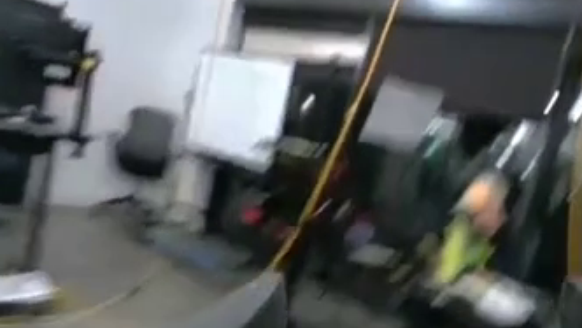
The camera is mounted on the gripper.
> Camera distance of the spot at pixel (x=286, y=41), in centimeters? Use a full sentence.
The estimated depth of the spot at pixel (x=286, y=41) from the camera is 487.1 cm.
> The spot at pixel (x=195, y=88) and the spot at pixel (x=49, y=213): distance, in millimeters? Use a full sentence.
The 3D distance between the spot at pixel (x=195, y=88) and the spot at pixel (x=49, y=213) comes to 1597 mm.
